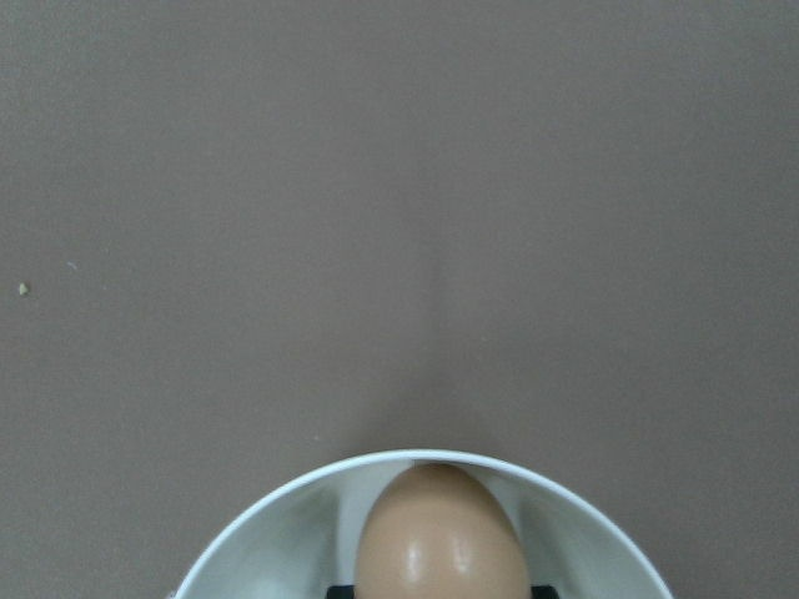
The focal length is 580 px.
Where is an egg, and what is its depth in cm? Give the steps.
Position in the image: (440, 539)
Opposite edges: (362, 531), (513, 531)
Apparent size = 513 - 362 = 151 px
True size ≈ 3.7 cm
Depth = focal length × true size / apparent size = 580 × 3.7 / 151 = 14.2 cm
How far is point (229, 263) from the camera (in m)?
0.173
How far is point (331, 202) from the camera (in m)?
0.172
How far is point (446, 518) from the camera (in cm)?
13.5
